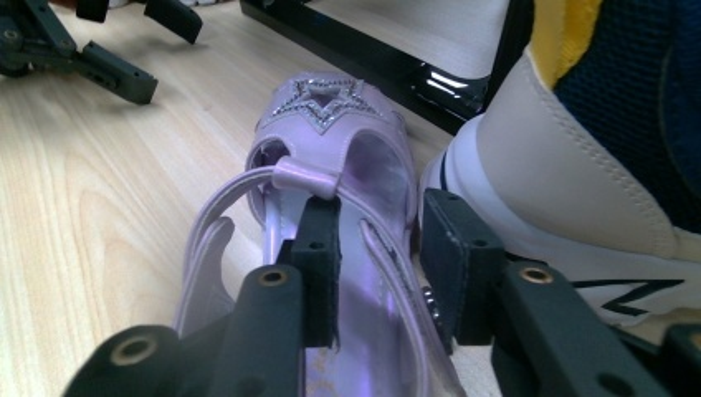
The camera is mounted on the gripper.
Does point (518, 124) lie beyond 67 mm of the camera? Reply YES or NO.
YES.
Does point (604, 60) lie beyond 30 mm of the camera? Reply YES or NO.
YES.
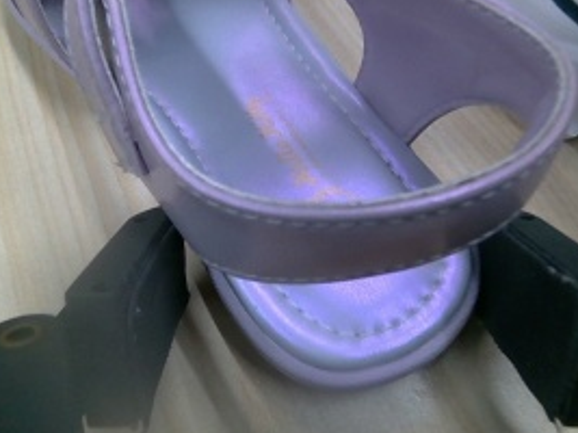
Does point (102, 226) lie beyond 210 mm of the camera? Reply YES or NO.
NO.
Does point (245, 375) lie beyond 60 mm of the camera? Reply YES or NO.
YES.
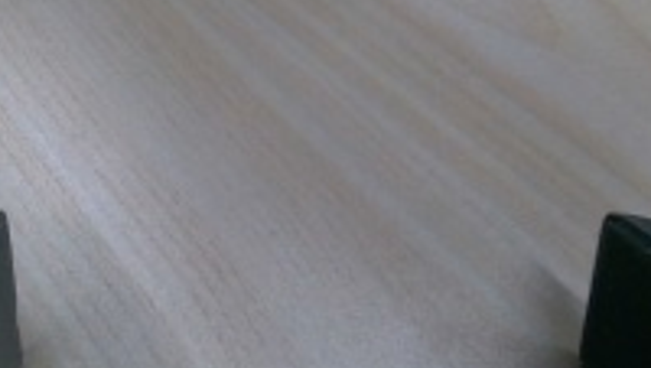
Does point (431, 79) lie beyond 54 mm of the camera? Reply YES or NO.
YES.
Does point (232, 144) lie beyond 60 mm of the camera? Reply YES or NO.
YES.
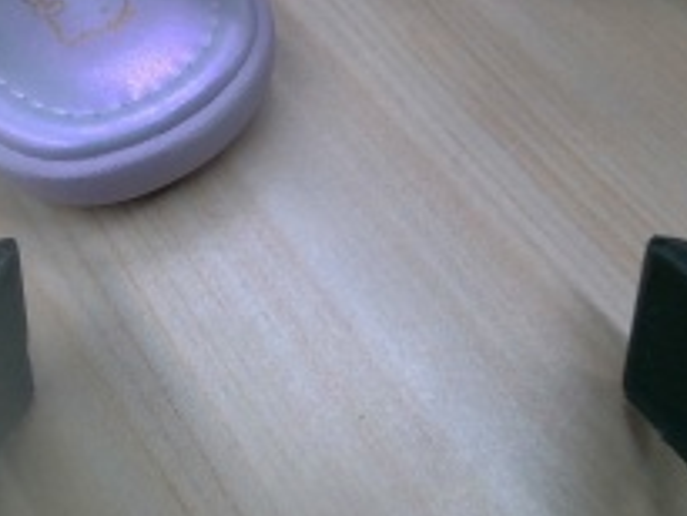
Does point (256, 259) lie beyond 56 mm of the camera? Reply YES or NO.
YES.
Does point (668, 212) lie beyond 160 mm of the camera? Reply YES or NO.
NO.
